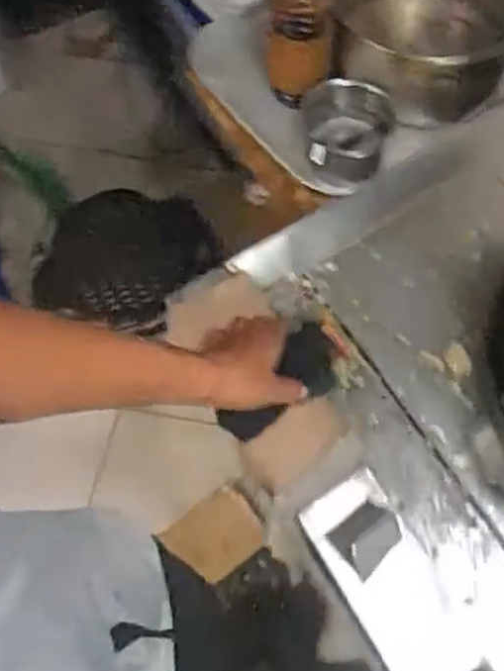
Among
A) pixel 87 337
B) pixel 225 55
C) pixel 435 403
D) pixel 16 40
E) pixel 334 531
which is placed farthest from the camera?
pixel 16 40

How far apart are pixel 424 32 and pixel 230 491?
34.81 inches

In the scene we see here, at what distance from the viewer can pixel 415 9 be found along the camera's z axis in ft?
3.322

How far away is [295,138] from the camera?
3.414 ft

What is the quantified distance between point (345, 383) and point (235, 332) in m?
0.148

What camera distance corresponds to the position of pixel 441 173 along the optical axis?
2.945 ft

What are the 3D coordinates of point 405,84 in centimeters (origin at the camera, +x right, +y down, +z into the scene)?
(19.1, -31.2, 88.8)

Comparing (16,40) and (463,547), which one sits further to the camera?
(16,40)

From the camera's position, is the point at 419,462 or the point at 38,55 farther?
the point at 38,55

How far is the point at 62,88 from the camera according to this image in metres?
1.914

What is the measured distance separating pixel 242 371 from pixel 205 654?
2.758ft

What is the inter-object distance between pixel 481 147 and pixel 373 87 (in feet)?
0.515

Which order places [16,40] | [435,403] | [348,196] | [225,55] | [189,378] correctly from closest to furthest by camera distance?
[189,378] < [435,403] < [348,196] < [225,55] < [16,40]

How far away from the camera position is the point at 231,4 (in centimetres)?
127.5

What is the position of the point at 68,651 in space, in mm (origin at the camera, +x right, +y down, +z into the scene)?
(-95, 164, 448)

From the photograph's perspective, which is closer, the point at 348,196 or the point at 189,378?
the point at 189,378

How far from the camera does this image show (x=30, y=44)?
6.240 ft

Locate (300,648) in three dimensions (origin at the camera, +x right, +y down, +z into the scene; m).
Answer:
(0.087, 0.503, 1.334)

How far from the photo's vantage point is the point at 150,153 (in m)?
1.800

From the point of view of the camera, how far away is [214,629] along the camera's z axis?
1.371 meters

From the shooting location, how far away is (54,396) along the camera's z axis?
594 mm

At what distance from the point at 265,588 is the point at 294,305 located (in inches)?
27.57

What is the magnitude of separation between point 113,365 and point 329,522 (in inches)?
10.26
